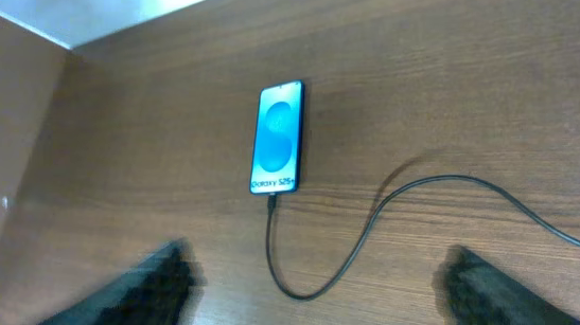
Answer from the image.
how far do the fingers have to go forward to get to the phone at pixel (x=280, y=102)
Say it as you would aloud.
three hundred ninety-five millimetres
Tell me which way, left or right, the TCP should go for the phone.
left
